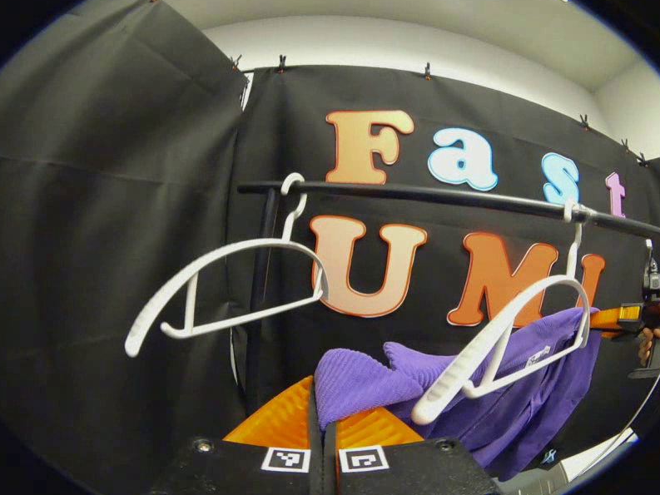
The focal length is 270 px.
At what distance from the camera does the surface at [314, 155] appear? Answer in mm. The surface at [314, 155] has a depth from the camera of 819 millimetres.
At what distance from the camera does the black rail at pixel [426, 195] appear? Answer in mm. The black rail at pixel [426, 195] has a depth from the camera of 257 millimetres.
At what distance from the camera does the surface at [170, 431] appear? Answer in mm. The surface at [170, 431] has a depth from the camera of 495 millimetres.
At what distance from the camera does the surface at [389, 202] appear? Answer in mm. The surface at [389, 202] has a depth from the camera of 768 millimetres.
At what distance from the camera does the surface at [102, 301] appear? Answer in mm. The surface at [102, 301] has a depth from the camera of 393 millimetres.
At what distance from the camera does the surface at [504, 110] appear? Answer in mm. The surface at [504, 110] has a depth from the camera of 699 millimetres.
